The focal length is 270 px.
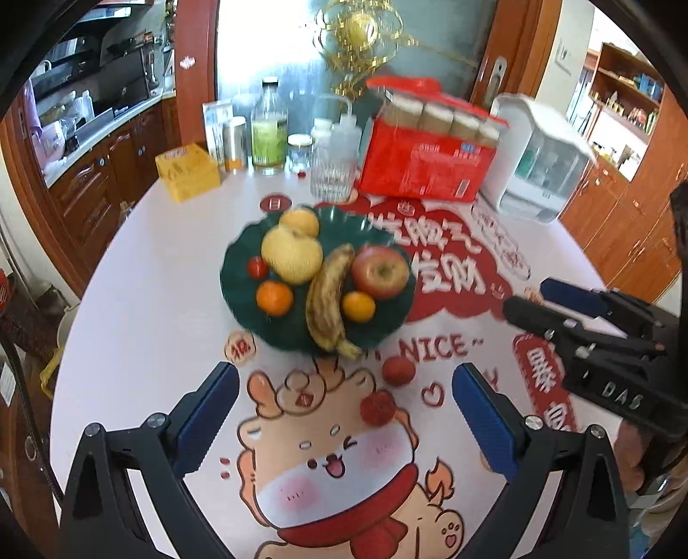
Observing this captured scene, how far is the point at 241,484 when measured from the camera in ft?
0.596

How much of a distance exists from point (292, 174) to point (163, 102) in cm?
178.1

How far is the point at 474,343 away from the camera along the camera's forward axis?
312 mm

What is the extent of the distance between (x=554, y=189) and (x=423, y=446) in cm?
64.4

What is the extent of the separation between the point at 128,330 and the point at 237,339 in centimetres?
15.4

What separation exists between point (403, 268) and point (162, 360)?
0.964 ft

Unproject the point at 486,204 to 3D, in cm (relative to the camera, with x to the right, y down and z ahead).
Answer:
(35.9, -21.7, 56.2)

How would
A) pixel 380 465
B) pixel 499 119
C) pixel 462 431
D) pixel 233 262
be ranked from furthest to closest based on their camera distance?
pixel 499 119 > pixel 233 262 > pixel 462 431 > pixel 380 465

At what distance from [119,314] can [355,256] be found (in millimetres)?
327

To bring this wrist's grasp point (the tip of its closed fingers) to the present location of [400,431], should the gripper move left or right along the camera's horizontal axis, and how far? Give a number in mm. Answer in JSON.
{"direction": "right", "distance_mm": 58}

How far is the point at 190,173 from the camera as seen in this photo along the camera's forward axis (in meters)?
0.391

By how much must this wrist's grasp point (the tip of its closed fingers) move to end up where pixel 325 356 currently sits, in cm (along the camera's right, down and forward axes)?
(-1.6, 2.8, 12.0)

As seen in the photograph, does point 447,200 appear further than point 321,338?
Yes

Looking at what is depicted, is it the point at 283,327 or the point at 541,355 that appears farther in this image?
the point at 541,355

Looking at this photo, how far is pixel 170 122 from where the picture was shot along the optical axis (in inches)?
52.61

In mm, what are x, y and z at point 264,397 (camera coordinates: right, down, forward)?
(-77, 104, 240)

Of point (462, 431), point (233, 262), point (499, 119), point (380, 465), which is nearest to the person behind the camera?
point (380, 465)

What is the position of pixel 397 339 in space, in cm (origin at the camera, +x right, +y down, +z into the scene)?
(6.5, 5.7, 30.2)

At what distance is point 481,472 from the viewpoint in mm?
209

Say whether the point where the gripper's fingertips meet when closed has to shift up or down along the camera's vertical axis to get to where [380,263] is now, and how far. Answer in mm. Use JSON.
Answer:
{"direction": "up", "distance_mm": 65}

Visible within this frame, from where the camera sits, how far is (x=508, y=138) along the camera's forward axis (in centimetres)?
42.3

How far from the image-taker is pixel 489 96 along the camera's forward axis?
456 millimetres

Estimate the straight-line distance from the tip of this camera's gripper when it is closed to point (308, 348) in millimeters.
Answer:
129

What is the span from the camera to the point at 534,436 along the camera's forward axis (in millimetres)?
56

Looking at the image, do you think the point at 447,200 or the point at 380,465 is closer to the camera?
the point at 380,465

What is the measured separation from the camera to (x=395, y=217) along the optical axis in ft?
1.487

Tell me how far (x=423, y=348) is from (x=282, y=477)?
21.0 centimetres
